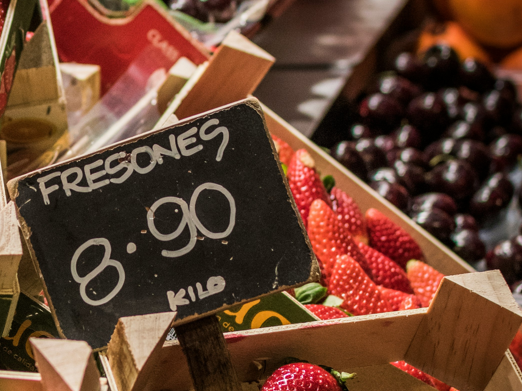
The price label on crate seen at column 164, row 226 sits 82.3 cm from the camera.
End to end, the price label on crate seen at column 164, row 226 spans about 12.8 cm.
